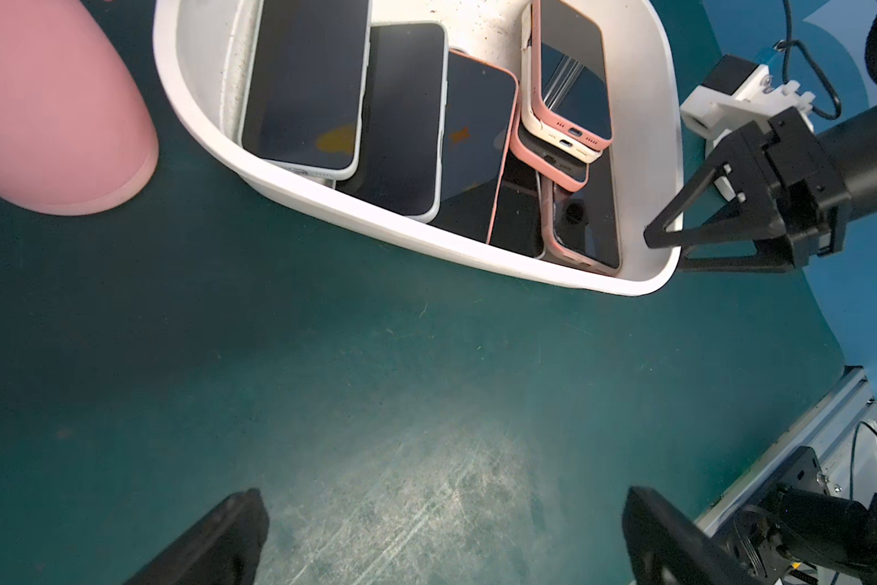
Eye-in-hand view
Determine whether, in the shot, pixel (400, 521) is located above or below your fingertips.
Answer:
Pixel (400, 521) appears below the fingertips in the shot.
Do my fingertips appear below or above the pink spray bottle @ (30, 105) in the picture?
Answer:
The fingertips appear below the pink spray bottle @ (30, 105) in the picture.
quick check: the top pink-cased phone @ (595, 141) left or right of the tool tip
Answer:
The side of the gripper that the top pink-cased phone @ (595, 141) is on is the right.
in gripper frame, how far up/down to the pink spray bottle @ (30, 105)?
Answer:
The TCP, moving up or down in the end effector's frame to center on the pink spray bottle @ (30, 105), needs to go 7.9 cm up.
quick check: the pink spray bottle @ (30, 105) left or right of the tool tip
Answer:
The side of the gripper that the pink spray bottle @ (30, 105) is on is the left.
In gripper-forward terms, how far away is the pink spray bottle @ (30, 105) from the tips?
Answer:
Along the gripper's pointing direction, the pink spray bottle @ (30, 105) lies ahead of the fingertips by 8.6 cm.
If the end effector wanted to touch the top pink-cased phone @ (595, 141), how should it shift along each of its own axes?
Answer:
Measured from the fingertips in the end effector's frame, the top pink-cased phone @ (595, 141) lies 12.0 cm to the right, 4.2 cm up and 25.2 cm forward.
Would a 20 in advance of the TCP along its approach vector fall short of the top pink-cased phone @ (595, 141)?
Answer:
no
